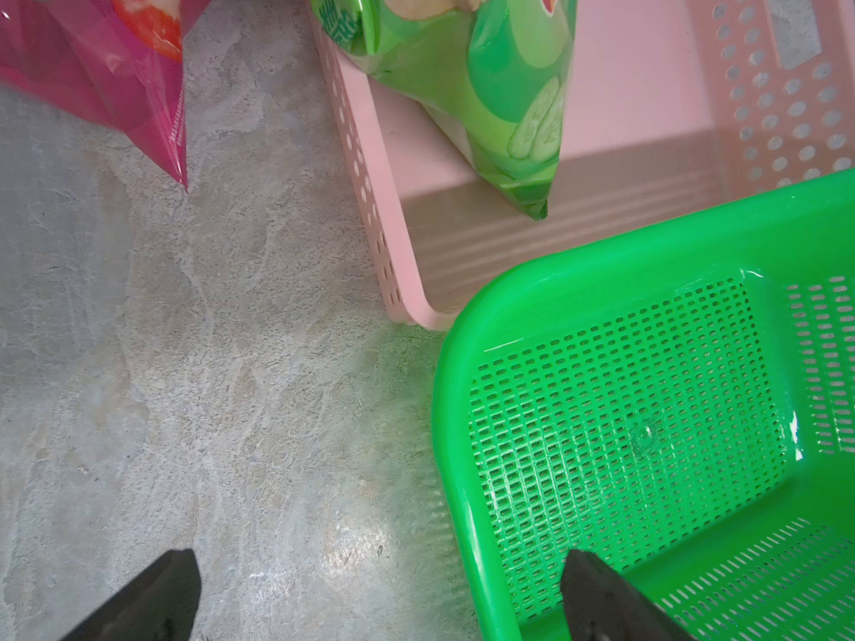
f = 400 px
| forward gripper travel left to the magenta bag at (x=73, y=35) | 108mm |
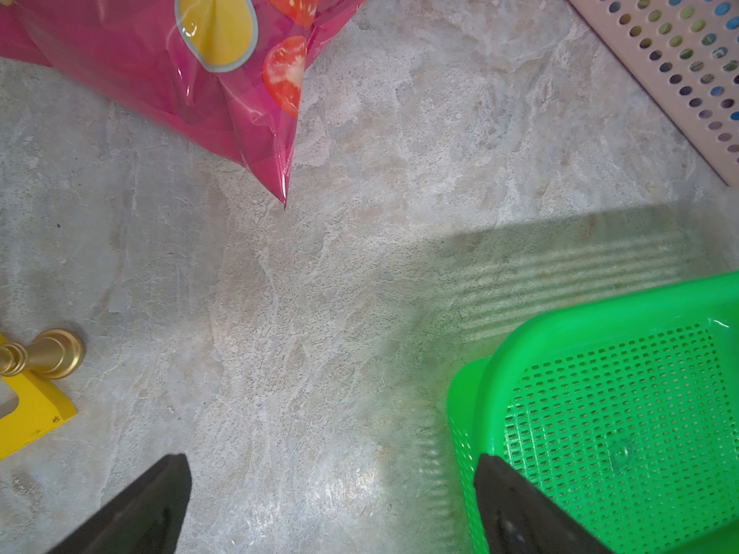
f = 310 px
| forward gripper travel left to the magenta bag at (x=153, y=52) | 125mm |
